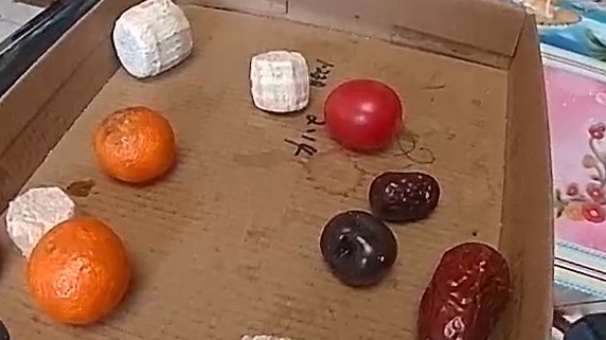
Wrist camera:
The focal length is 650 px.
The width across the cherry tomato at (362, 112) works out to 3 cm.
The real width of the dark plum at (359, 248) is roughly 3 cm.
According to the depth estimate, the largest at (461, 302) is 20 cm from the camera.
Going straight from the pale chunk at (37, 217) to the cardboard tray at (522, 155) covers 20 cm.
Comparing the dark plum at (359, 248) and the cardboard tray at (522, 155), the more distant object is the cardboard tray.
